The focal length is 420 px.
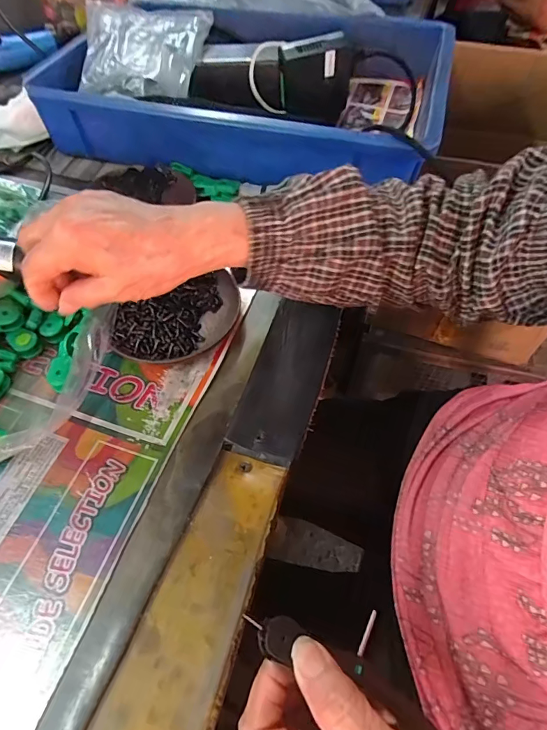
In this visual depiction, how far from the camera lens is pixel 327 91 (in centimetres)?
52.6

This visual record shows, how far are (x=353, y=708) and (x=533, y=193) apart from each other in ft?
0.94

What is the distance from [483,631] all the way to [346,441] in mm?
243

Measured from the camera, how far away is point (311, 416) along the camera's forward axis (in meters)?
0.30

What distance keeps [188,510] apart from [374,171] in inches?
13.93

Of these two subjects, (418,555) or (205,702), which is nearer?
(205,702)

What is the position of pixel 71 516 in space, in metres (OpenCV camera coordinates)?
(-0.128, 0.096, 0.258)

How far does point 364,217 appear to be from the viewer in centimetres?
28.4

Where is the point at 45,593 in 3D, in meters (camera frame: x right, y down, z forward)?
(-0.132, 0.132, 0.233)

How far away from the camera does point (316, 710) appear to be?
18.0 centimetres

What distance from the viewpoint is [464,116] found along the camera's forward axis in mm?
898

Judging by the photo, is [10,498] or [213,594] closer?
[213,594]

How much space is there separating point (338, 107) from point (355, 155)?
0.20m

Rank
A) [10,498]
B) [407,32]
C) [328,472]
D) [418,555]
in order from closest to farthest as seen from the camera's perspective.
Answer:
1. [10,498]
2. [418,555]
3. [328,472]
4. [407,32]

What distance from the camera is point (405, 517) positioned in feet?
1.19

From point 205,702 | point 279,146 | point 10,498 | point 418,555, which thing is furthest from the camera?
point 279,146

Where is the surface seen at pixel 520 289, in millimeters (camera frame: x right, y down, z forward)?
(157, -48, 283)

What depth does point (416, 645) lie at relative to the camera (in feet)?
1.04

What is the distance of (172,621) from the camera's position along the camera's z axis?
228mm

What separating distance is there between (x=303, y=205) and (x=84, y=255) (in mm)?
138

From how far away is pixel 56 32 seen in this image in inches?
24.08

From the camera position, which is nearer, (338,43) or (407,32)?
(338,43)

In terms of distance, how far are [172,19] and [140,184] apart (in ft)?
0.91
